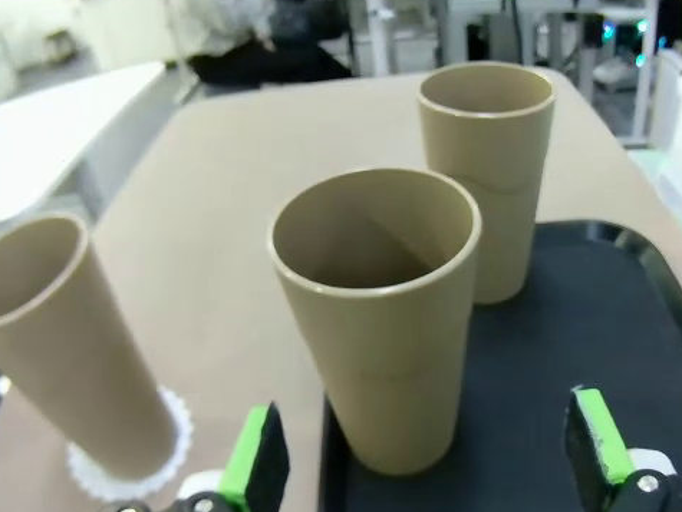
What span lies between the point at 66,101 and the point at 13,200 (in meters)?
0.418

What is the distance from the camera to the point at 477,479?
0.273 metres

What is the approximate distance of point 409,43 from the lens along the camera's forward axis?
10.981 feet

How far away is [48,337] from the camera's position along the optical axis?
214 mm

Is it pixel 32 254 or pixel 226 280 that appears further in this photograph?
pixel 226 280

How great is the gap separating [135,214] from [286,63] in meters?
1.804

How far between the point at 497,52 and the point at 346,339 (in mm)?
2127

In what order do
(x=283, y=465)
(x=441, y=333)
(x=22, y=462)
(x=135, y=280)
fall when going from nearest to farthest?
1. (x=283, y=465)
2. (x=441, y=333)
3. (x=22, y=462)
4. (x=135, y=280)

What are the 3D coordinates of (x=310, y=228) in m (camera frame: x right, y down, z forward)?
(-0.014, -0.012, 0.241)

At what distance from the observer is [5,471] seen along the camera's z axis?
31.4 centimetres

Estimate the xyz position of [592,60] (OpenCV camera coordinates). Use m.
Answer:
(1.040, -0.817, 1.908)

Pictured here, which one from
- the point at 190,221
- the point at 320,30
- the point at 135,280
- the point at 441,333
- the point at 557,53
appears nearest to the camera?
the point at 441,333

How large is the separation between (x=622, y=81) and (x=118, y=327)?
2.915 m

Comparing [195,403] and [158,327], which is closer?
[195,403]

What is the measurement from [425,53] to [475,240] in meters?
3.299

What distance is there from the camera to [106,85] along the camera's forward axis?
1.006 meters

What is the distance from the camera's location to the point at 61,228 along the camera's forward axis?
0.260 meters

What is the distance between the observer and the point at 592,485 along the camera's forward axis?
0.333 feet

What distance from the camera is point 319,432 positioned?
318 millimetres

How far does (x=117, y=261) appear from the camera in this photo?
1.618 ft

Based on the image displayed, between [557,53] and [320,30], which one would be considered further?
[320,30]

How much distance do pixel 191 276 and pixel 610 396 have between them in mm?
351

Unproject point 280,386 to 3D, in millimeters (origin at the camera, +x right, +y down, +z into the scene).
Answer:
(-42, 89, 351)
